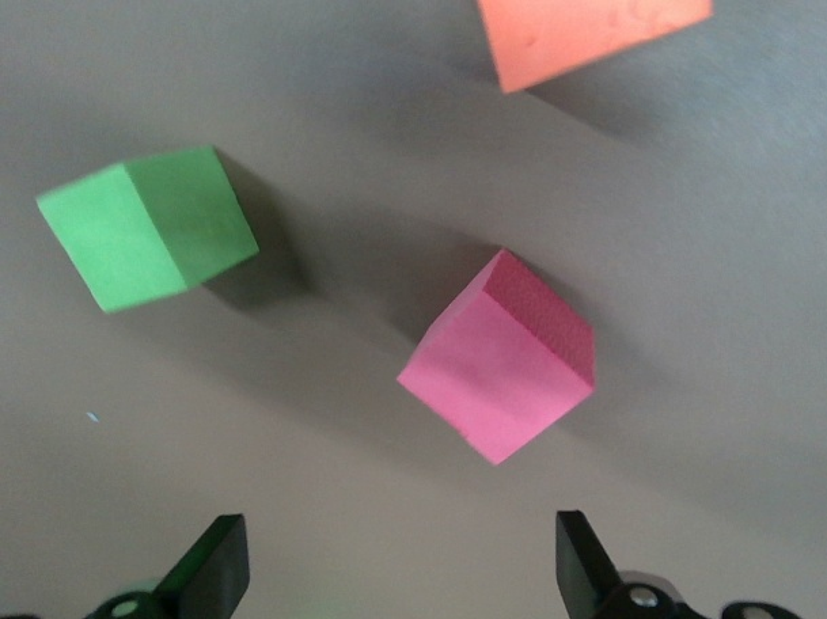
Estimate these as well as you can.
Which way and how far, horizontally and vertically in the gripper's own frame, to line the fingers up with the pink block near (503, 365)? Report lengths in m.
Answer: Right 0.036 meters, up 0.041 meters.
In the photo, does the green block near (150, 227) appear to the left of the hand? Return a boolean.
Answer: True
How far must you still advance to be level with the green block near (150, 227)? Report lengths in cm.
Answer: 8.0 centimeters.
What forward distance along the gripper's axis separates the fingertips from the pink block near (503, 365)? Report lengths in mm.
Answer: 39 millimeters.
